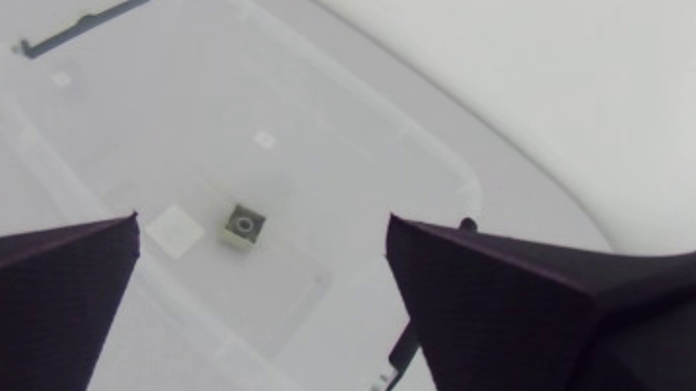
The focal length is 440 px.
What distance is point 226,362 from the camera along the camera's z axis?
17.7 centimetres

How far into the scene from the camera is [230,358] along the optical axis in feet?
0.578

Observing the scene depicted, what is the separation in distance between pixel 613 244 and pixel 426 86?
432 mm

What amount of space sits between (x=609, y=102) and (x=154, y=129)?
56.8 cm

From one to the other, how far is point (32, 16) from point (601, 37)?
0.714m

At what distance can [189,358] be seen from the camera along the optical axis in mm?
322

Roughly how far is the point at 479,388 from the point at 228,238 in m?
0.328

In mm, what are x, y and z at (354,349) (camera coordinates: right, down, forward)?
(10, 139, 384)

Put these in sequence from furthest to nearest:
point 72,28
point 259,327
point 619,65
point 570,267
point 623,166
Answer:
point 623,166 → point 619,65 → point 259,327 → point 72,28 → point 570,267

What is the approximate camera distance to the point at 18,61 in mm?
205

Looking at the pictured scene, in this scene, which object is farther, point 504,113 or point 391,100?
point 504,113

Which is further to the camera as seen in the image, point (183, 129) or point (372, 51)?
point (372, 51)

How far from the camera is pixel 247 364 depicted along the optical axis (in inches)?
6.90

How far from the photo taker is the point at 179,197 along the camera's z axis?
0.383 meters

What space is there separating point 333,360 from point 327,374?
1.4cm

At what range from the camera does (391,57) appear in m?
0.618

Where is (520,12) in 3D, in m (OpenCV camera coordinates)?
(0.230, -0.220, 0.504)

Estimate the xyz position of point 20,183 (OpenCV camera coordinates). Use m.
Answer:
(-0.289, 0.002, 0.317)

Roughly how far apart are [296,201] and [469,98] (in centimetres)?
33.3

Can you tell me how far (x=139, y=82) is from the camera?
13.15 inches

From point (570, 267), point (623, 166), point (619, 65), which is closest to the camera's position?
point (570, 267)

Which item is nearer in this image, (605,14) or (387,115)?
(387,115)

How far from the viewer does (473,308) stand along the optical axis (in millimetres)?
76
